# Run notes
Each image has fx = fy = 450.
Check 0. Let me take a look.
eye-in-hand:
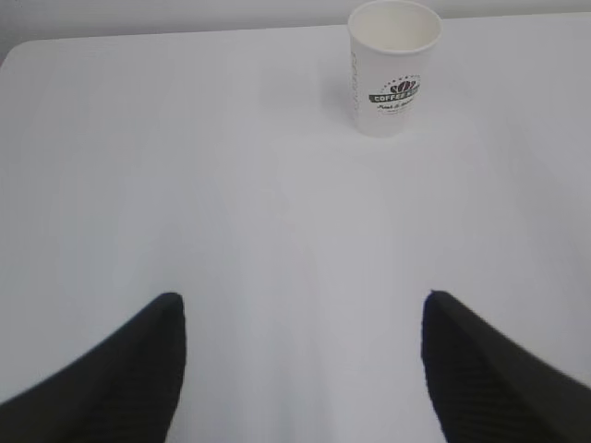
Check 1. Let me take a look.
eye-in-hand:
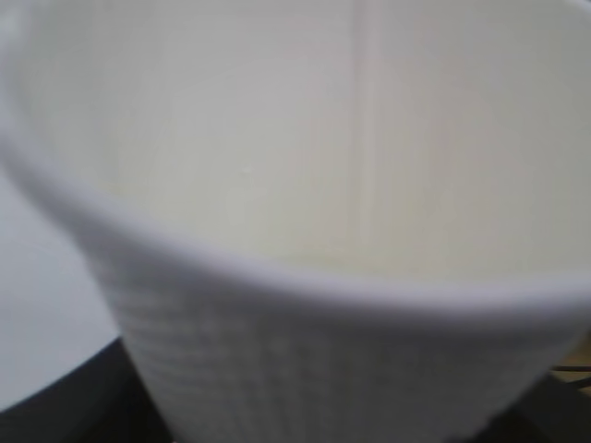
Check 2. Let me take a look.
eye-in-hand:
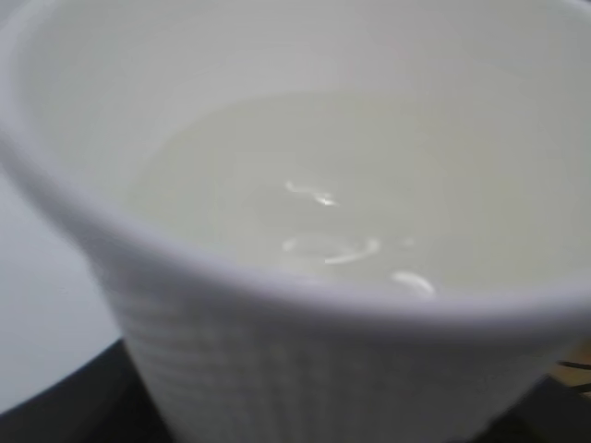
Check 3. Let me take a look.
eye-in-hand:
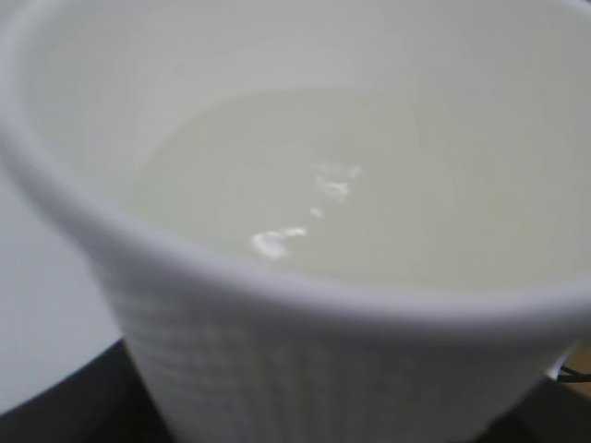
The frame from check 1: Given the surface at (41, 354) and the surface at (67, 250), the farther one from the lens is the surface at (67, 250).
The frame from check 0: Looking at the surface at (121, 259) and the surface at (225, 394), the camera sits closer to the surface at (225, 394).
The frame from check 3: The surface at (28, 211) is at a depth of 36.1 cm.
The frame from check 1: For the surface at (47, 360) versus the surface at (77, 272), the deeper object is the surface at (77, 272).
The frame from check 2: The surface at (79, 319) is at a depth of 30.0 cm.
